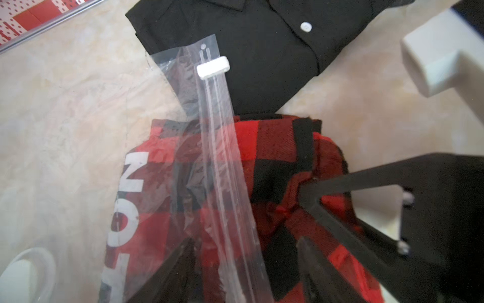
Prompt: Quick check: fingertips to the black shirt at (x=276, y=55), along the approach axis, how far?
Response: 131 millimetres

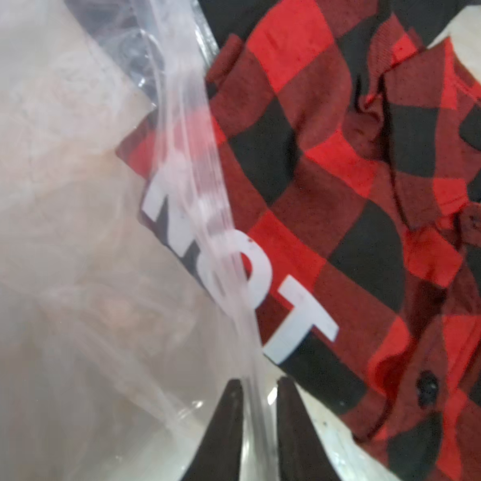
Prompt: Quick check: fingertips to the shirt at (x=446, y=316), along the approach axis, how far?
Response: 56 millimetres

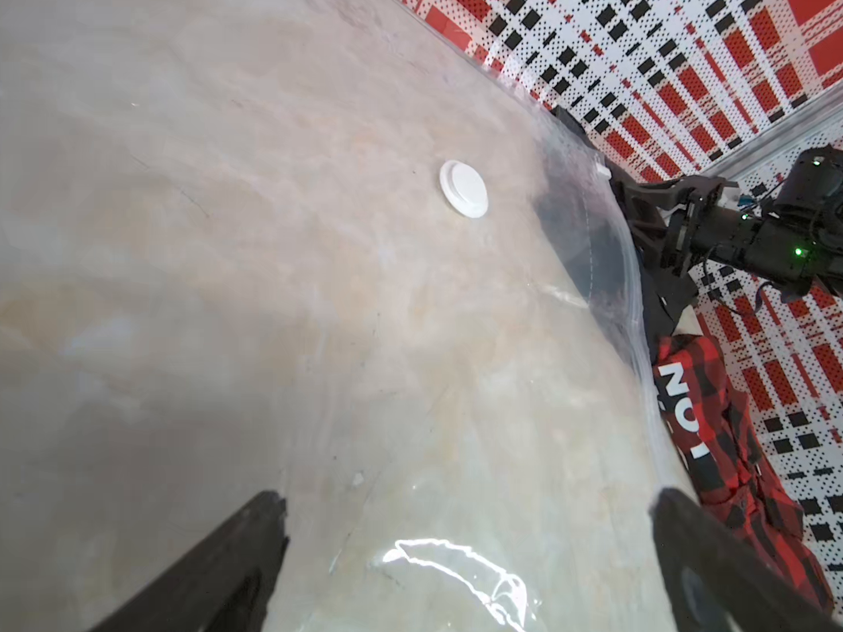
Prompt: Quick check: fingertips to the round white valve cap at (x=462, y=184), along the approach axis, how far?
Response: 298 millimetres

